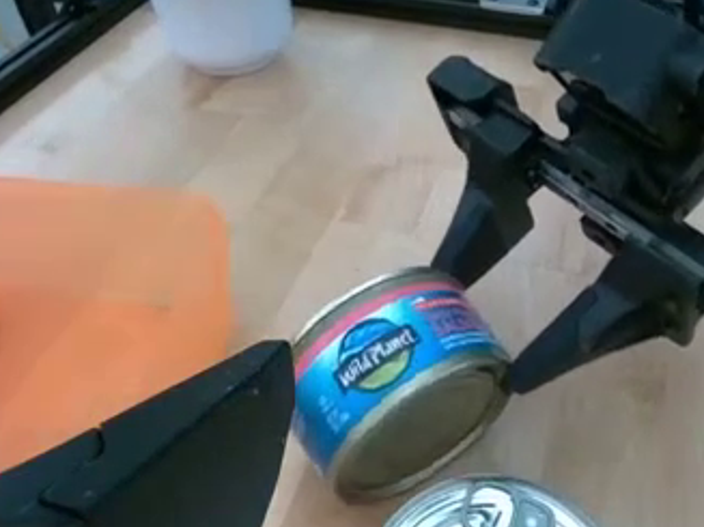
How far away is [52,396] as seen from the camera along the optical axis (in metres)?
0.330

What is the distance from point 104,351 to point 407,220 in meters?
0.165

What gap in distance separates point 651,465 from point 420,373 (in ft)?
0.394

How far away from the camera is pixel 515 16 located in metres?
0.506

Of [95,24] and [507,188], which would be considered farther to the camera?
[95,24]

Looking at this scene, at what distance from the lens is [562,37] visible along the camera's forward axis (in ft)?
0.705

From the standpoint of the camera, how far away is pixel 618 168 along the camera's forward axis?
0.242 m

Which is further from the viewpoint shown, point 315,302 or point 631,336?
point 315,302

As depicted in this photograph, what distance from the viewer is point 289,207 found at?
406 mm

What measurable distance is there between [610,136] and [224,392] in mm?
198

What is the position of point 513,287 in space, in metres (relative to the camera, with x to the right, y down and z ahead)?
(0.082, 0.012, 0.349)

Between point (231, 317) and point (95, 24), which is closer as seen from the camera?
point (231, 317)

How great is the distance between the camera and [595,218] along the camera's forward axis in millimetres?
260

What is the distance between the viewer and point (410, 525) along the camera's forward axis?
0.775ft

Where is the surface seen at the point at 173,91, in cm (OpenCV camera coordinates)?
(-12.2, -12.0, 50.1)

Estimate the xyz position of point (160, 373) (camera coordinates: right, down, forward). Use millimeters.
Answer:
(-85, 49, 333)

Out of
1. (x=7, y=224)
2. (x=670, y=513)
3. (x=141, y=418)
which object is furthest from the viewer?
(x=7, y=224)

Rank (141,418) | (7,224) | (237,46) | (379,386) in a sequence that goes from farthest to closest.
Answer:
1. (237,46)
2. (7,224)
3. (379,386)
4. (141,418)

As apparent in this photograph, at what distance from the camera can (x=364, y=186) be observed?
414 mm

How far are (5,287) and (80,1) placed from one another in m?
0.277

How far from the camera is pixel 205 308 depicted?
34.9 cm

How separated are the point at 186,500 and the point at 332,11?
0.540 meters

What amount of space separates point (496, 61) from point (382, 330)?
328 mm
